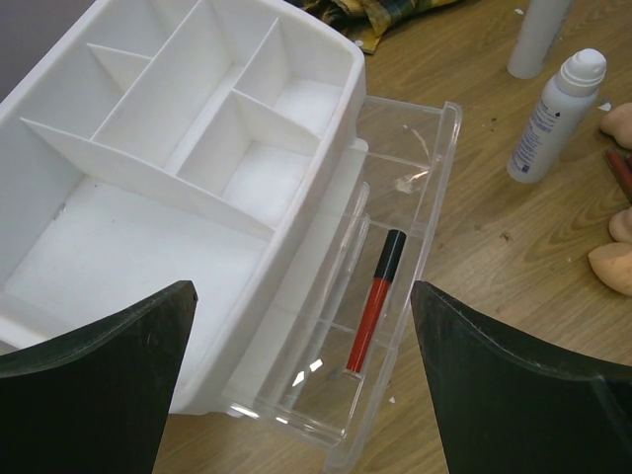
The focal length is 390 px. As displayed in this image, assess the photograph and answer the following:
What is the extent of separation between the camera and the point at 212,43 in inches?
10.28

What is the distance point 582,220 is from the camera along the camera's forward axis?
41.5cm

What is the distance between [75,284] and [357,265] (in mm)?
273

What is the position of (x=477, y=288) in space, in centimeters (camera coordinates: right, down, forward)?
(16.5, 4.9, 39.9)

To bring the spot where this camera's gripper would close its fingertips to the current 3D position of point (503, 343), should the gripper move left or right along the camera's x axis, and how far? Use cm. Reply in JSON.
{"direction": "right", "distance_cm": 4.8}

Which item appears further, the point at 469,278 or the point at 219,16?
the point at 469,278

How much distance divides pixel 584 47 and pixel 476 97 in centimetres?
16.7

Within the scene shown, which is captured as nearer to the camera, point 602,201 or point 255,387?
point 255,387

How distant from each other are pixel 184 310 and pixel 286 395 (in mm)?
265

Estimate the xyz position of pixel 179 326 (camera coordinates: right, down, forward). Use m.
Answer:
(-0.049, 0.029, 0.134)

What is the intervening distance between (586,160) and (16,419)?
0.539m

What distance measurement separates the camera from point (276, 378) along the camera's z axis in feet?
0.890

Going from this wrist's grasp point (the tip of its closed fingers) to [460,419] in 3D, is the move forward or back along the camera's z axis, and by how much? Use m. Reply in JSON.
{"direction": "back", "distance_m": 0.048}

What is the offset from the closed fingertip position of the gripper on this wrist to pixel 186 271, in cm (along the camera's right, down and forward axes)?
(-7.0, -0.2, 7.2)

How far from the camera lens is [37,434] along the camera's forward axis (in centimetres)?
6.8

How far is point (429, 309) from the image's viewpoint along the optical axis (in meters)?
0.129

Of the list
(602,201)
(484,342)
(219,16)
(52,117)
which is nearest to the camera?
(484,342)

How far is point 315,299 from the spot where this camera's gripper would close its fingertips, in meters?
0.154

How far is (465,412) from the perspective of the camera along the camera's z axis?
0.322ft

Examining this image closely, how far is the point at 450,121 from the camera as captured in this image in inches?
10.08

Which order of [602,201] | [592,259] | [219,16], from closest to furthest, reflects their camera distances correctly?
[219,16] < [592,259] < [602,201]

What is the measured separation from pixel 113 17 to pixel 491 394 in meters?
0.292

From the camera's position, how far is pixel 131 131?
222 millimetres

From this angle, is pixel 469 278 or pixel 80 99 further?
pixel 469 278

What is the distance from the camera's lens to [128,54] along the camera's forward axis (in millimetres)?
229

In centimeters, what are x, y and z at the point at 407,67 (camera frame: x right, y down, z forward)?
(12.5, -24.5, 54.1)

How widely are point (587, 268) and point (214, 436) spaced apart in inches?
16.17
